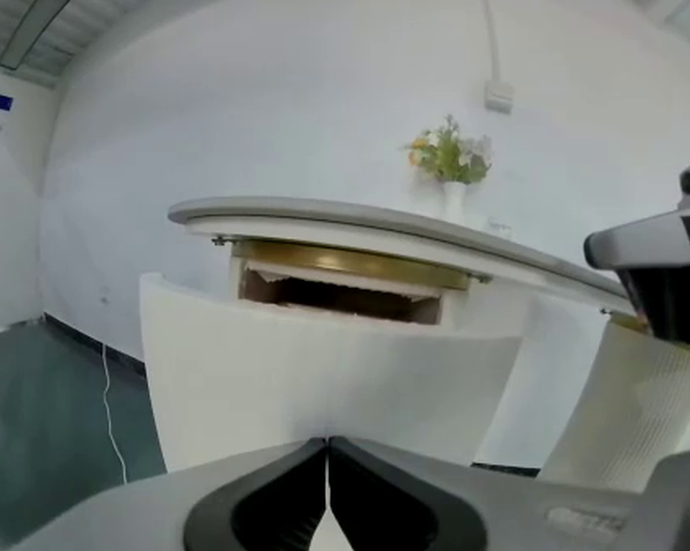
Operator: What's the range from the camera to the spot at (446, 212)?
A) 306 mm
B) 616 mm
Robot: B
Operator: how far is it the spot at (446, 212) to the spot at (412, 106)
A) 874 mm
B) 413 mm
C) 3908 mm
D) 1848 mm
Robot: B
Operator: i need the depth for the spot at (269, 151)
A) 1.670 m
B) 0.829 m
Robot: B
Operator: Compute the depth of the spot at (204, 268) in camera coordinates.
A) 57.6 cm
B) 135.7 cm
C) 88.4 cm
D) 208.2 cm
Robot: C
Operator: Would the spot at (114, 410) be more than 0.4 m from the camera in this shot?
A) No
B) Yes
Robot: B
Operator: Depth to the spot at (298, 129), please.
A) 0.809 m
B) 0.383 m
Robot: A
